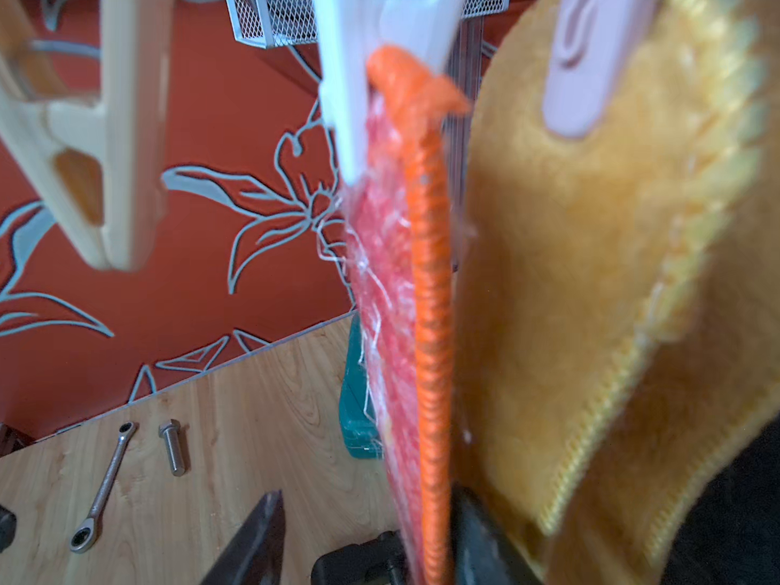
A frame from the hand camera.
How would the gripper need to translate, in its own coordinates, for its tips to touch the small wrench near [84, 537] in centimetres? Use a full sentence. -> From the current fingertip position, the small wrench is reached by moving 27.9 cm to the left, 26.1 cm down and 15.4 cm forward.
How far do the fingertips need to slide left or right to match up with the bolt near [169, 430] in centimetres? Use a full sentence. -> Measured left/right from the fingertips, the bolt near [169, 430] sits 23.3 cm to the left.
What's the along-axis gap between the gripper tips and the bolt near [169, 430] in centimetres? Use a full sentence. -> Along the gripper's pointing direction, the bolt near [169, 430] lies ahead of the fingertips by 24.9 cm.
